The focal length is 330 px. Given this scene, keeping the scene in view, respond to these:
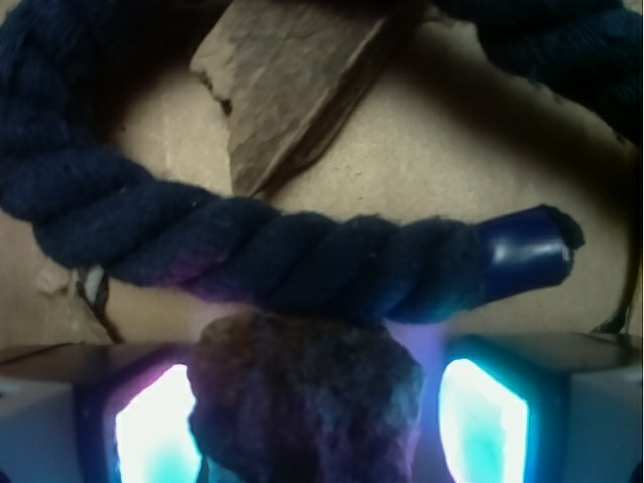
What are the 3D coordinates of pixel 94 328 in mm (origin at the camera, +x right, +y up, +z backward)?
(-41, -16, -62)

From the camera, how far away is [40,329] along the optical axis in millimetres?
62

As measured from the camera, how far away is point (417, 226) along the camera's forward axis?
0.175ft

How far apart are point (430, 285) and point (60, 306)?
0.222 feet

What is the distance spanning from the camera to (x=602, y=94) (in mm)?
37

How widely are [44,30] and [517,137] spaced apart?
0.076 meters

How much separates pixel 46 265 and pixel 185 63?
4.6 centimetres

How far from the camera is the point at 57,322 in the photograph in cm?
6.2

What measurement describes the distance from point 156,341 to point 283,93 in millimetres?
50

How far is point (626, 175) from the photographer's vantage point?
5.5cm

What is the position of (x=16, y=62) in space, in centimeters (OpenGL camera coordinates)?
(-4.0, 2.6, -4.1)

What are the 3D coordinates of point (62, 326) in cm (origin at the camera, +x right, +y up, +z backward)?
(-4.8, -1.6, -6.2)

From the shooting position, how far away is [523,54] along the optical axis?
0.039m

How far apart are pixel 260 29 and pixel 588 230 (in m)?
0.064

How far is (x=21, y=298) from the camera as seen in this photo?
0.062 m

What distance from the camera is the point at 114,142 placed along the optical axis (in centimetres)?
5.9

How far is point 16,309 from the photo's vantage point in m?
0.062
